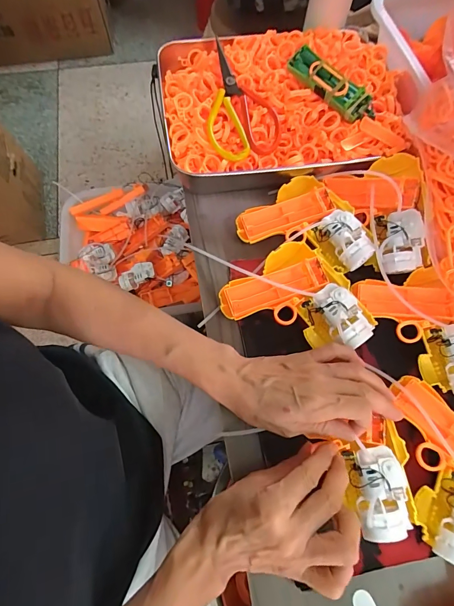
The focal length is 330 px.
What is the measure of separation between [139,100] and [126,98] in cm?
13.5

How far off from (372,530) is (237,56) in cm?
54.1

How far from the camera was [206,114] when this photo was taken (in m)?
0.41

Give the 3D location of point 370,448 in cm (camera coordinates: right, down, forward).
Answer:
(13.0, 13.2, 30.5)

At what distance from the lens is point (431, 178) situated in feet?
1.18

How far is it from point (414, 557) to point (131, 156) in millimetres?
1438

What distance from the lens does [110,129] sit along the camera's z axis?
1.39m

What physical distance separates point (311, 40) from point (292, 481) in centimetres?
51.9

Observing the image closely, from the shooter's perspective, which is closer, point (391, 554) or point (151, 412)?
point (391, 554)

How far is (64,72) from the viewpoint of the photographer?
151.0cm

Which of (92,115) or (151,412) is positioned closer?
(151,412)

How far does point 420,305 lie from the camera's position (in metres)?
0.36

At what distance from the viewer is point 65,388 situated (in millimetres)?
254

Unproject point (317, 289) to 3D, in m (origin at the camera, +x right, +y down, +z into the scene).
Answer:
(0.098, -0.015, 0.364)

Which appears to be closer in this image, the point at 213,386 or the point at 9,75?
the point at 213,386

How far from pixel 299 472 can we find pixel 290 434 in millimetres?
32

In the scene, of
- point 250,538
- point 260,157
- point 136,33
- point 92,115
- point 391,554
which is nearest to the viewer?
point 250,538

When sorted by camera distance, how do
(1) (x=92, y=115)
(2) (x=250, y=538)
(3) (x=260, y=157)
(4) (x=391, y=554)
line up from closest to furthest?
(2) (x=250, y=538)
(4) (x=391, y=554)
(3) (x=260, y=157)
(1) (x=92, y=115)

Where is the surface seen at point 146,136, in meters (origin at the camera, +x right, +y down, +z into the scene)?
(-0.319, -0.656, 1.324)

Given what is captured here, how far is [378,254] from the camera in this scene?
0.38 meters

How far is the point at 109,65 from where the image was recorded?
1511 millimetres

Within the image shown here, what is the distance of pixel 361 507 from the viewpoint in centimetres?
29.0

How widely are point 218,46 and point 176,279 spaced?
0.38 metres
